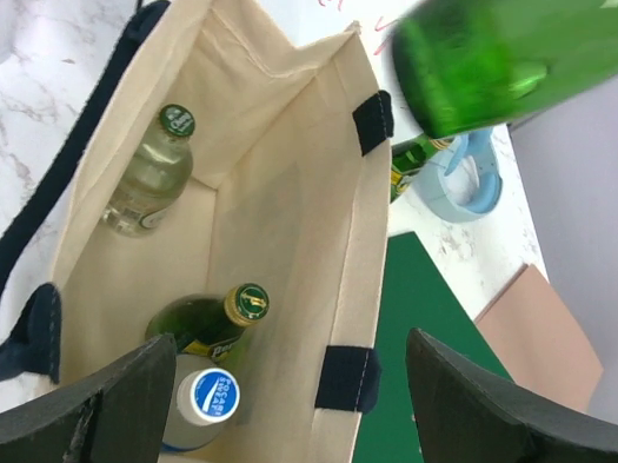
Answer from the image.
Prompt: If a caption for this image read 'the green bottle located at [479, 63] is on the right, the Chang bottle located at [154, 178] is on the left', would the caption contain an error?
A: yes B: no
Response: B

Prompt: If only the left half of the picture were blacked out, would the green bottle located at [479, 63] be mostly blacked out too?
A: yes B: no
Response: B

Prompt: Does the Chang bottle located at [154, 178] fail to be farther from the lens than the green bottle located at [479, 63]?
A: yes B: no
Response: B

